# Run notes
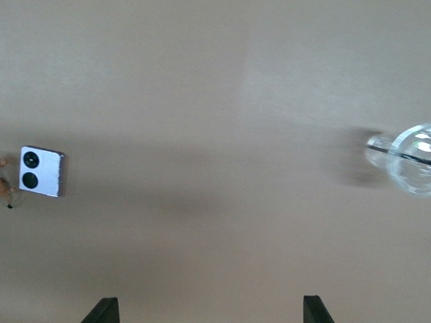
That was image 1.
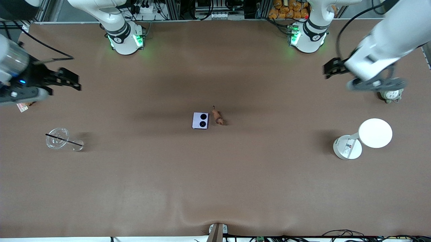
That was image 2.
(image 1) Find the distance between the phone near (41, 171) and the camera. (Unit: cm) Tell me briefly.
Roughly 58 cm from the viewpoint.
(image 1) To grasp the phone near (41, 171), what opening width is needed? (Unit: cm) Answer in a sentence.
I'd say 8 cm.
